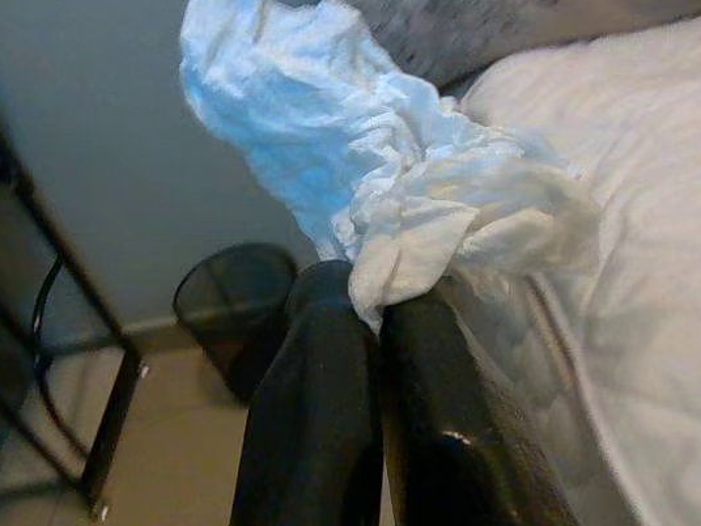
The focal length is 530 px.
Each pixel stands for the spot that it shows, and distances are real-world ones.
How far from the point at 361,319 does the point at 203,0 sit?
9.3cm

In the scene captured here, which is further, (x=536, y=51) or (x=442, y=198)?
(x=536, y=51)

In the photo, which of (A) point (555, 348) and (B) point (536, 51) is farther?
(B) point (536, 51)

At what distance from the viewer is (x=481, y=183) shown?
9.4 cm

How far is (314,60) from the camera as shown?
115 millimetres

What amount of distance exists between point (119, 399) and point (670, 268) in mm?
1076

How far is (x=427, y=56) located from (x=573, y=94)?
18.5 cm

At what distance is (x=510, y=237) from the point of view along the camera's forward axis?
0.090 m

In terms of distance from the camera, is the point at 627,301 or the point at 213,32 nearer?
the point at 213,32

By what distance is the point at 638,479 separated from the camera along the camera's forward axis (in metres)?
0.340

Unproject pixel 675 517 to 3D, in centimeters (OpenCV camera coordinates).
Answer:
(18.7, 14.6, 31.6)

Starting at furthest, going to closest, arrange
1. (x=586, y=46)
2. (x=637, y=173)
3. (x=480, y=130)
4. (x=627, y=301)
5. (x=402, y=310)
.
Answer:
(x=586, y=46)
(x=637, y=173)
(x=627, y=301)
(x=480, y=130)
(x=402, y=310)

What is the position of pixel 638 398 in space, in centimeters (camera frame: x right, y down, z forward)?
(19.1, 8.9, 36.1)

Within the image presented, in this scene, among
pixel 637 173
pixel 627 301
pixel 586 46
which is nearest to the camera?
pixel 627 301

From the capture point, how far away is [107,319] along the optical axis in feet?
3.818

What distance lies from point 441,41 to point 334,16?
1.907 feet

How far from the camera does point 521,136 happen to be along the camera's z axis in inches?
4.26

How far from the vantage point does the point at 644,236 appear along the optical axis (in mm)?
420

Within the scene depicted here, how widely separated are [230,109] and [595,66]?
0.613 meters

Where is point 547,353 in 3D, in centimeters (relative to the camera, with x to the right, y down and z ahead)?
(17.4, 8.0, 48.0)

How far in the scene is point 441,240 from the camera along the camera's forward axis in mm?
81

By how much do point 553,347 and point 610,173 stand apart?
6.41 inches

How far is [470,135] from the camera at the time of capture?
0.358 ft
